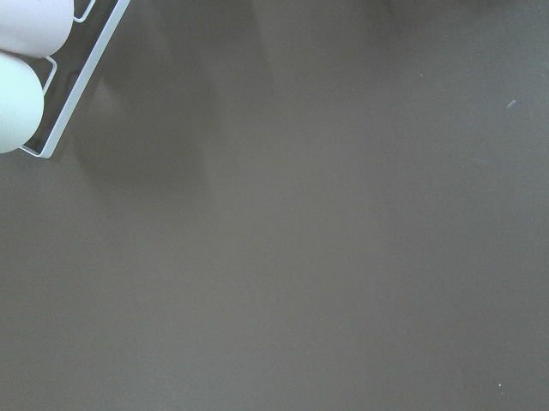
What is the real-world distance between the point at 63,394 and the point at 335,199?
0.32 metres

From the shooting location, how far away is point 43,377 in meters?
0.38

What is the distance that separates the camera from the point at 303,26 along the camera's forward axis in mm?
360

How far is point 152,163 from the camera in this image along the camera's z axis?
37.1cm

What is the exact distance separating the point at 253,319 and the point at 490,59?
0.31 m

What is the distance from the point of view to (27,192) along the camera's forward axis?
37.9cm

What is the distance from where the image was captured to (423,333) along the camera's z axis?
0.36 m

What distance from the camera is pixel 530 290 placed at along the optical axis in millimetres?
350

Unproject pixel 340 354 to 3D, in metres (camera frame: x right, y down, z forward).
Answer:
(0.060, 0.134, 0.362)

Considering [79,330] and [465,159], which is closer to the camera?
[465,159]

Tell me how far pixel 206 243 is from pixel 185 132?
0.10m

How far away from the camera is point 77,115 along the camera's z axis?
1.230ft

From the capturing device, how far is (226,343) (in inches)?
14.51

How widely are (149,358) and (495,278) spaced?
32.3cm

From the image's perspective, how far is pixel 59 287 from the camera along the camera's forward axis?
0.38 metres

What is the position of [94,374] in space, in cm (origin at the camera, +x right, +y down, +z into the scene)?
(-17.1, 15.8, 37.7)

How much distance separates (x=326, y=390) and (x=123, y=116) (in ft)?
1.03

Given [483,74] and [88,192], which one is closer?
[483,74]

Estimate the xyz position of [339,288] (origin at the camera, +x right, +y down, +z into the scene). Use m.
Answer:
(0.058, 0.074, 0.361)

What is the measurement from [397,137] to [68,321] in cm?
35.1
